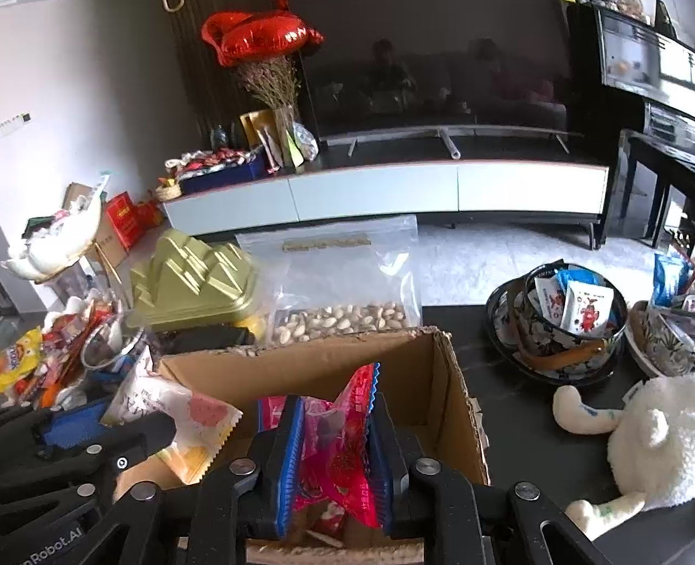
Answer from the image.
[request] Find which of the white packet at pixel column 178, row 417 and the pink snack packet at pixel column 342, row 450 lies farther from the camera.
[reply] The white packet is more distant.
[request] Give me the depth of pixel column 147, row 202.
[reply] The camera is 2.282 m from pixel column 147, row 202.
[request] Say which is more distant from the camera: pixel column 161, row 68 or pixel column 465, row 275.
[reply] I think pixel column 161, row 68.
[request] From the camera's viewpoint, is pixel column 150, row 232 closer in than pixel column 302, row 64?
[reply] no
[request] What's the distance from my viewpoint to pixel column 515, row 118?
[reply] Around 1.215 m.
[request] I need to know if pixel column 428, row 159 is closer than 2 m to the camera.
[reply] yes
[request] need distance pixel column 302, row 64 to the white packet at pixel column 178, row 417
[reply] About 1.449 m, straight-line.
